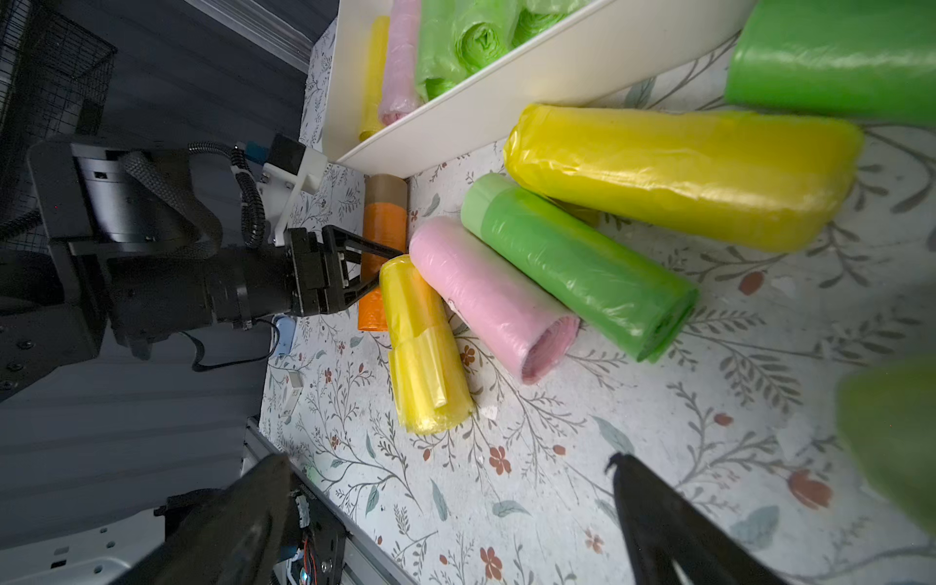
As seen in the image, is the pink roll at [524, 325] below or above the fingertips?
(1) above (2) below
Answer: 1
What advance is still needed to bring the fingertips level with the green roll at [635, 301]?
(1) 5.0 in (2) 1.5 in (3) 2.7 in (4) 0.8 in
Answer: 3
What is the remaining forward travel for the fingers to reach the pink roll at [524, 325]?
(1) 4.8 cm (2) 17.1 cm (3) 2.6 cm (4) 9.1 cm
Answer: 4
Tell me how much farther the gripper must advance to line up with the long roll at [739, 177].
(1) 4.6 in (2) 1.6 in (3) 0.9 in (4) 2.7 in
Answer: 4
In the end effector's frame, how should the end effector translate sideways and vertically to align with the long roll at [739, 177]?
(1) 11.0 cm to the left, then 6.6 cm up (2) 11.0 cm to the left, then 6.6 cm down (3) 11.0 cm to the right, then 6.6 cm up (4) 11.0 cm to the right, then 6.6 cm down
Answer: 3
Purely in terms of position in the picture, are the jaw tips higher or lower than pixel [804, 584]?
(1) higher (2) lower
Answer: 1
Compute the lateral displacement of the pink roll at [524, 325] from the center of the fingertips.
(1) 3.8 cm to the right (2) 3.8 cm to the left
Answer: 1
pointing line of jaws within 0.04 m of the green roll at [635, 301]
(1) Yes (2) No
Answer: 2
